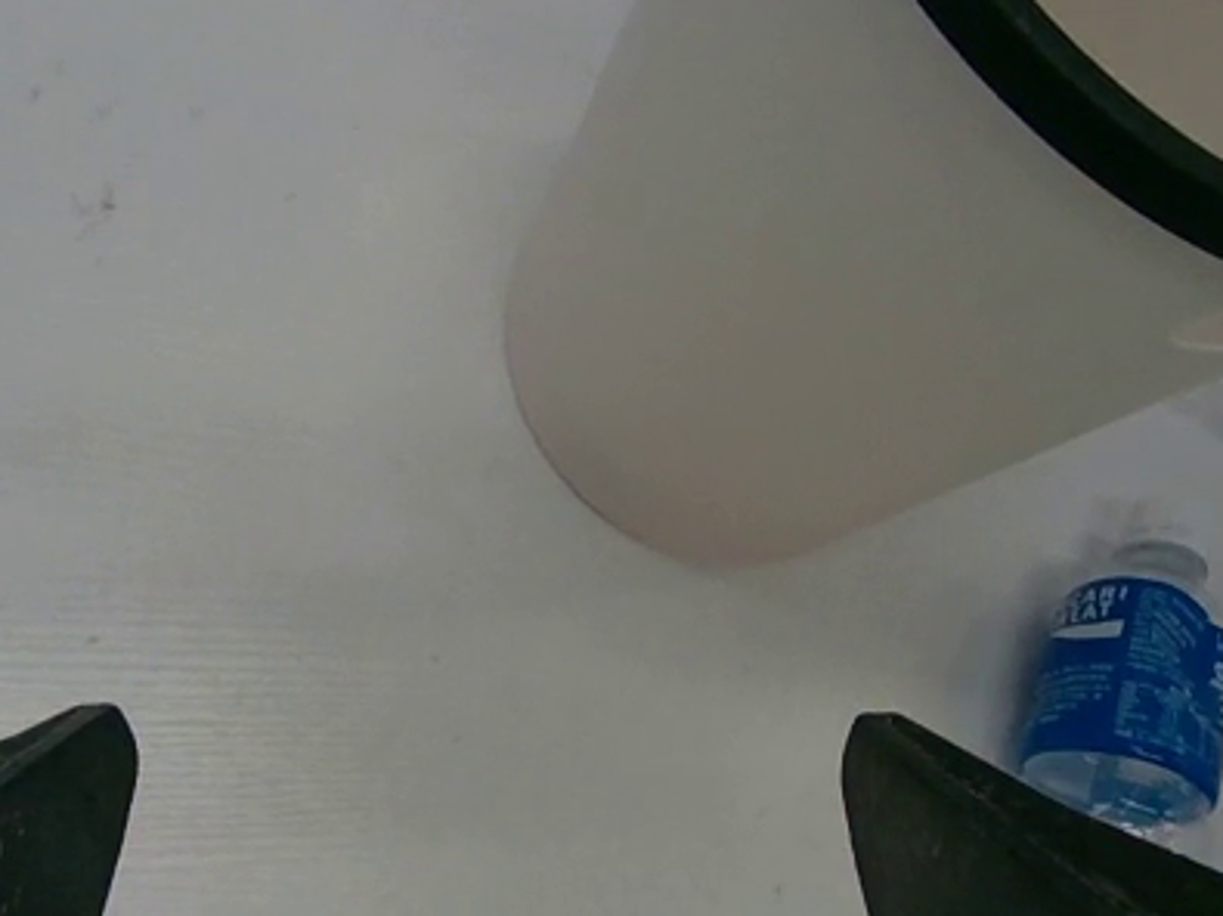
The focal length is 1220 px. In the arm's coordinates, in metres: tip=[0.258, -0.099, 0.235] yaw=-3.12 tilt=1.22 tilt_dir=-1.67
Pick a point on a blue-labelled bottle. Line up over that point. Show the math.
Blue-labelled bottle: at (1134, 697)
Going straight down, the gripper lands at: (271, 878)
Error right in the image ≈ 0.270 m
Error up in the image ≈ 0.062 m
Image right, in the arm's axes = (cos(yaw), sin(yaw)) = (cos(-3.12), sin(-3.12)) = (-1.000, -0.022)
Image up, in the arm's axes = (-sin(yaw), cos(yaw)) = (0.022, -1.000)
Move = error right · image right + error up · image up = 0.270 · (-1.000, -0.022) + 0.062 · (0.022, -1.000) = (-0.269, -0.068) m
New position = tip + move = (0.258, -0.099) + (-0.269, -0.068) = (-0.011, -0.167) m
Length of the move = √((-0.269)² + (-0.068)²) = 0.277 m
Lined up already (within 0.02 m)? 0.277 ≥ 0.02, so no
